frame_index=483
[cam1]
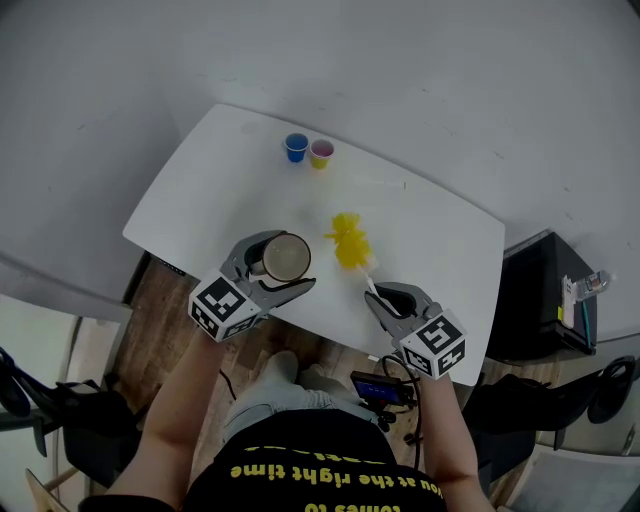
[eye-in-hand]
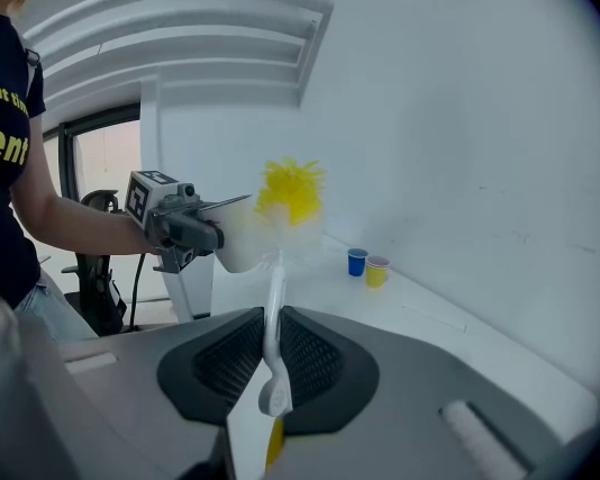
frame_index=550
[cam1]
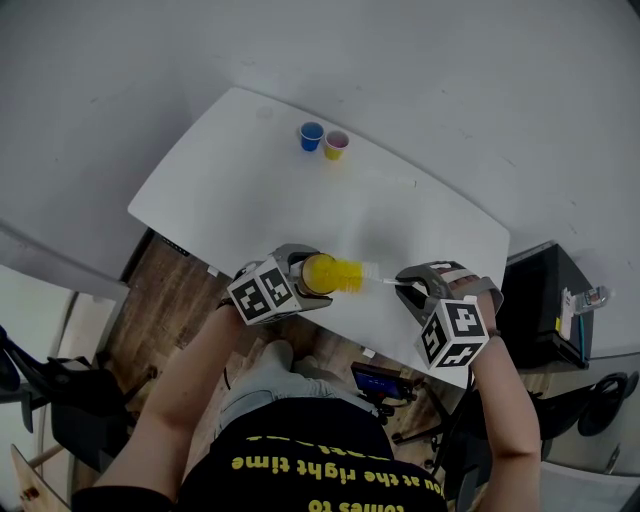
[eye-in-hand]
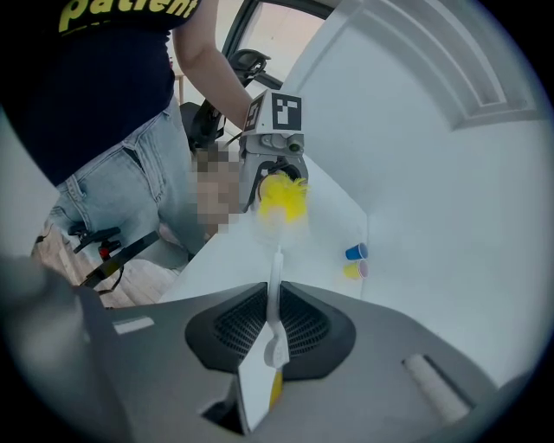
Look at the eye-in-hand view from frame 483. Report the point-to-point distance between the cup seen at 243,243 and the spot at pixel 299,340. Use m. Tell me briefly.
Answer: 0.147 metres
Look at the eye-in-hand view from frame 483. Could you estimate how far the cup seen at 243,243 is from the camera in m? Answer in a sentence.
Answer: That's 0.194 metres.
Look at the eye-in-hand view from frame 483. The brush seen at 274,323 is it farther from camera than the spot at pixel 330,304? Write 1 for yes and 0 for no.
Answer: 0
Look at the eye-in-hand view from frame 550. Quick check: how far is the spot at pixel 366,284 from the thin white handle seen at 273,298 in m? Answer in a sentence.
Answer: It comes to 0.620 metres.
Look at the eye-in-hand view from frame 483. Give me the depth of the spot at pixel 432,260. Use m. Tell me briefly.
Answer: Around 0.465 metres.
